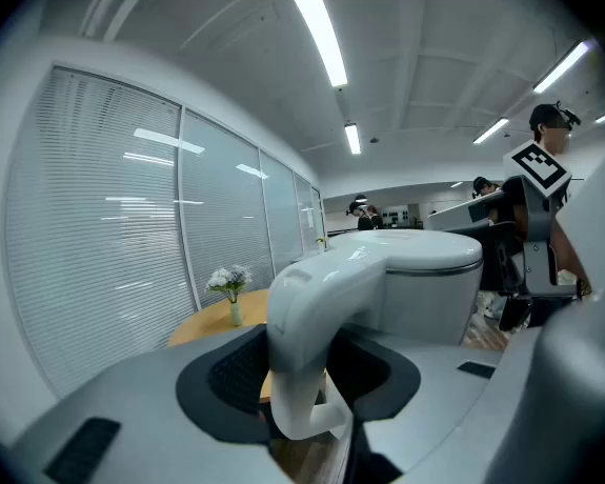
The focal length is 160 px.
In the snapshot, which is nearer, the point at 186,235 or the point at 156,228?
the point at 156,228

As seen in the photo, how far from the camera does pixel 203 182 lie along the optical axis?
3.469 ft

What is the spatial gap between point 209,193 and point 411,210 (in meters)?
5.66

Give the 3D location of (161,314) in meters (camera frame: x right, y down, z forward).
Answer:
(-0.824, 0.422, 0.681)

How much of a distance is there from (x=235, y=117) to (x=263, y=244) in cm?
143.9

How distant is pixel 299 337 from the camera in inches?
2.59

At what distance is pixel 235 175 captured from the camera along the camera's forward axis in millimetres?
1376

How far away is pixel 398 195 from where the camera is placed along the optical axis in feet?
14.93

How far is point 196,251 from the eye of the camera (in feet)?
3.20

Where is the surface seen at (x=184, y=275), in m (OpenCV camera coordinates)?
(-0.768, 0.214, 0.870)

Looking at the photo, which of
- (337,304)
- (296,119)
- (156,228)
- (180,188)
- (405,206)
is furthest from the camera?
(405,206)

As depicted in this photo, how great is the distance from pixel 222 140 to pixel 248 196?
1.967 feet

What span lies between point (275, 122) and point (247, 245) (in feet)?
6.70

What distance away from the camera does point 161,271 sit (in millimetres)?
727

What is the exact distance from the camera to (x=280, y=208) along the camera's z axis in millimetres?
2125

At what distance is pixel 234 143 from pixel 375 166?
355.3 cm

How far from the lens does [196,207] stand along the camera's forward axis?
1.00m

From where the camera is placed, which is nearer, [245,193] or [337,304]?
[337,304]

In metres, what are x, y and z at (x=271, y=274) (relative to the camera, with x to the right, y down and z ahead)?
(-0.359, 0.380, 1.822)

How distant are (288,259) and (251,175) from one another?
1.21 m

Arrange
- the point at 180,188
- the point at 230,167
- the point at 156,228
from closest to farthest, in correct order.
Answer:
1. the point at 156,228
2. the point at 180,188
3. the point at 230,167

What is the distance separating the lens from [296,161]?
280.5cm
